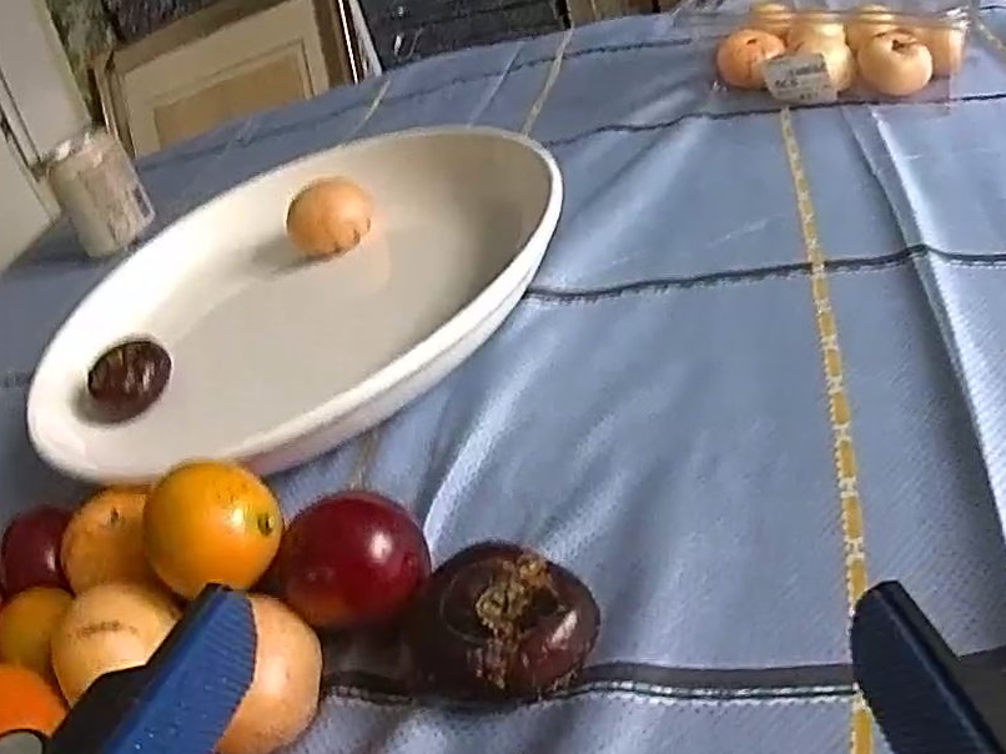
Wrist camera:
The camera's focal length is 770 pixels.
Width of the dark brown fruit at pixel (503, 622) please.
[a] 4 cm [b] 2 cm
[a] 4 cm
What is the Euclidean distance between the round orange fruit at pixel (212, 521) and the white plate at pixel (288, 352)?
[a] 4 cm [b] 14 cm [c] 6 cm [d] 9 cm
[b] 14 cm
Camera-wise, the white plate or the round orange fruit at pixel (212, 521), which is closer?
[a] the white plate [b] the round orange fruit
[b] the round orange fruit
